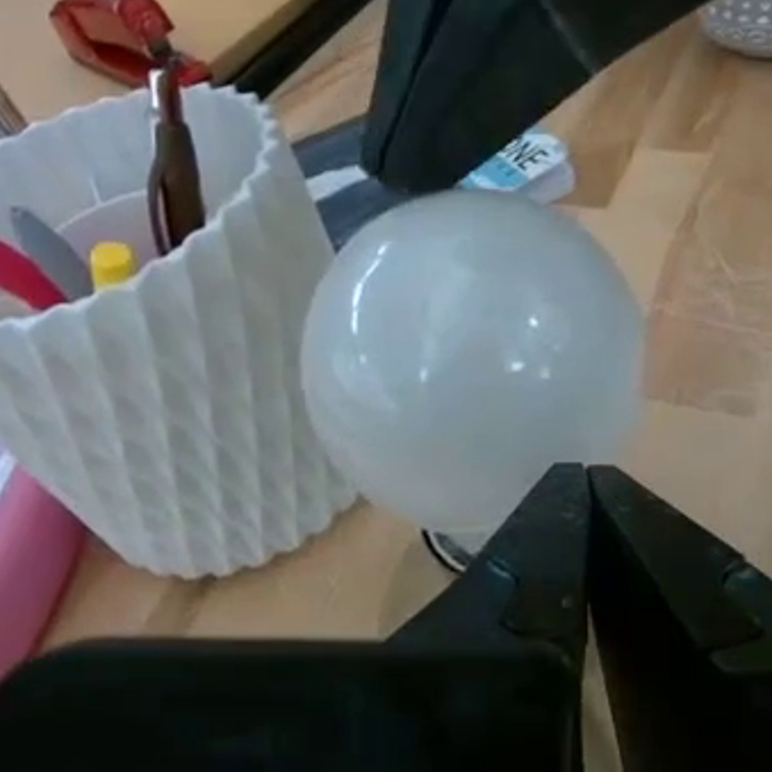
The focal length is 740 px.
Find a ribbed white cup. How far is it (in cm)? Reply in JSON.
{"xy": [101, 342], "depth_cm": 16.9}
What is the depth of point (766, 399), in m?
0.26
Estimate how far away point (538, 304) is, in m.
0.11
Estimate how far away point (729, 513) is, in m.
0.23
